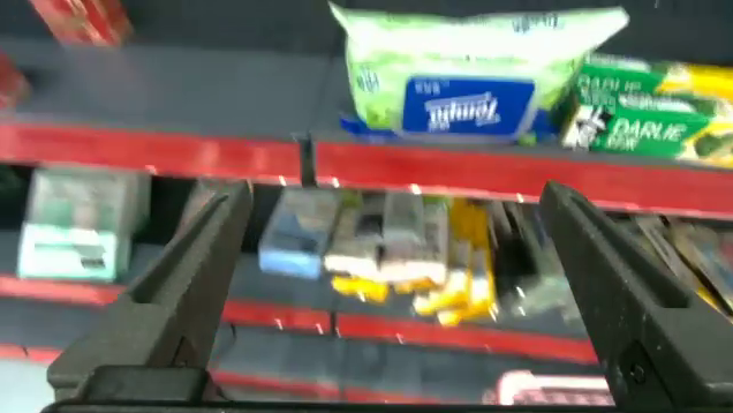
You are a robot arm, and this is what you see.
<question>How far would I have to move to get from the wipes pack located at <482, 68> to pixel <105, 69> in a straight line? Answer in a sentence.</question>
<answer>As the crow flies, the wipes pack located at <482, 68> to pixel <105, 69> is 41.1 centimetres.</answer>
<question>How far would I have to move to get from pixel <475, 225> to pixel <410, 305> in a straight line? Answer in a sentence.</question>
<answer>As the crow flies, pixel <475, 225> to pixel <410, 305> is 19.7 centimetres.</answer>
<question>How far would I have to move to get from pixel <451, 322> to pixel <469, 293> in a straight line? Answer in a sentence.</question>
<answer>As the crow flies, pixel <451, 322> to pixel <469, 293> is 6.0 centimetres.</answer>
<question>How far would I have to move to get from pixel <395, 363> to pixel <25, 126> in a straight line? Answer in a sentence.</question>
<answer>As the crow flies, pixel <395, 363> to pixel <25, 126> is 91.1 centimetres.</answer>
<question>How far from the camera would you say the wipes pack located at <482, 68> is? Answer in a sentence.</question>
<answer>The camera sees the wipes pack located at <482, 68> at a depth of 26.1 centimetres.</answer>
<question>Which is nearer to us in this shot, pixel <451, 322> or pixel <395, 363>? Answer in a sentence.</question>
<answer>The nearer to the camera, of pixel <451, 322> and pixel <395, 363>, is pixel <451, 322>.</answer>
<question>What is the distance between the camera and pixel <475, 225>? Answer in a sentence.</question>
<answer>The scene depth at pixel <475, 225> is 73.6 centimetres.</answer>
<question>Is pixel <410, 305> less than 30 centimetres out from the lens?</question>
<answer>No.</answer>
